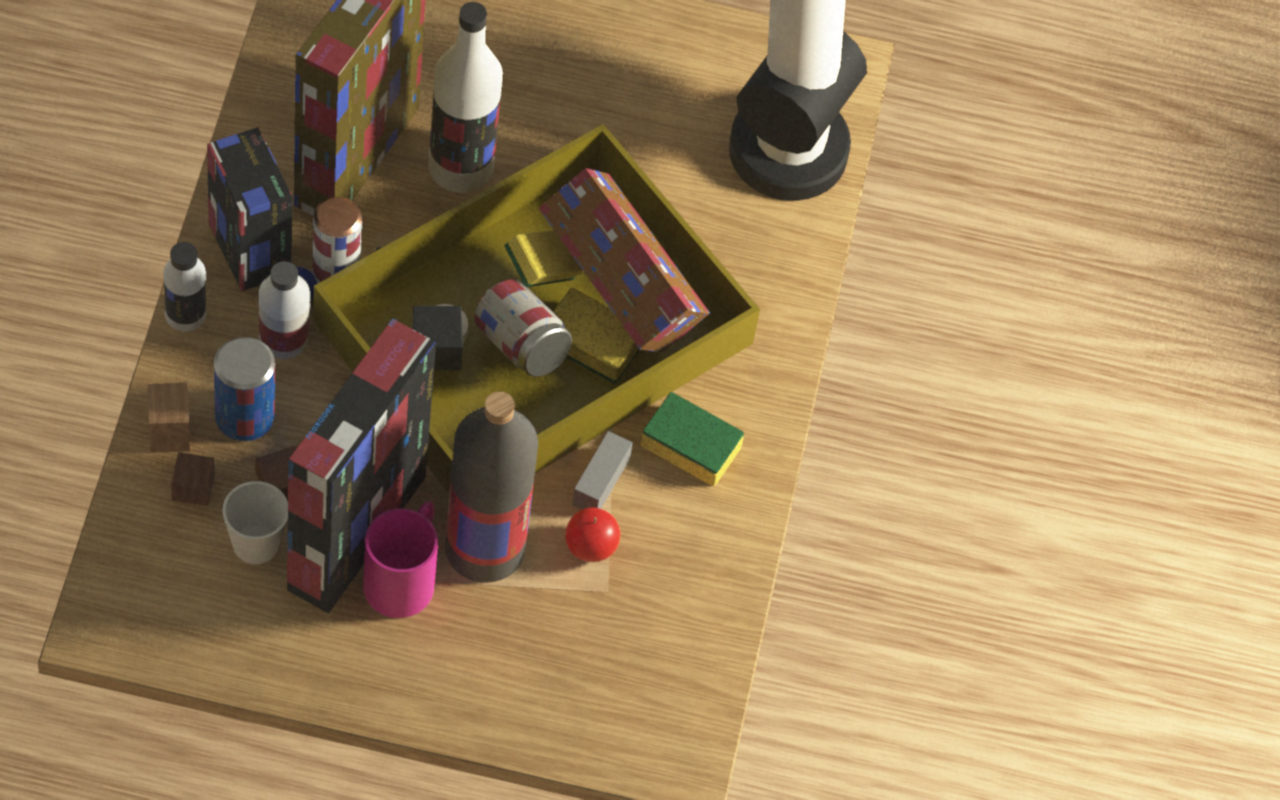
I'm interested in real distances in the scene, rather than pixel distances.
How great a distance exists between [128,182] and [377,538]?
1.531 metres

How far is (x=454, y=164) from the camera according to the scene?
4.481 metres

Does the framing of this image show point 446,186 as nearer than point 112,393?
Yes

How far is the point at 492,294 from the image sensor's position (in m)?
4.365

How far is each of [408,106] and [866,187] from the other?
131.7cm

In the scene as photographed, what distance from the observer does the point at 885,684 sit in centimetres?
530.2

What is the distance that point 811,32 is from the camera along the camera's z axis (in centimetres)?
433.3

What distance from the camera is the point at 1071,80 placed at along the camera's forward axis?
5.840 meters

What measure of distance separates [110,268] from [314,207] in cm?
111.9

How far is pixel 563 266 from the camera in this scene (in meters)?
4.410

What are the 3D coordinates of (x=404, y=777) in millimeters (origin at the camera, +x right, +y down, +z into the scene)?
(-311, 499, 5173)

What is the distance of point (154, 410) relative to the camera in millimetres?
4276

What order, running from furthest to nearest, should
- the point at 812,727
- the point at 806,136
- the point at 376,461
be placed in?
the point at 812,727
the point at 806,136
the point at 376,461

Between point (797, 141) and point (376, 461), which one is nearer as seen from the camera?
point (376, 461)

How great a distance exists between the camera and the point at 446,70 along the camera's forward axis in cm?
436.2

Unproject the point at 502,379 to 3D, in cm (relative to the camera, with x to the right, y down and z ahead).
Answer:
(-15.5, -2.3, 440.3)

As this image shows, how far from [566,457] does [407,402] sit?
12.34 inches
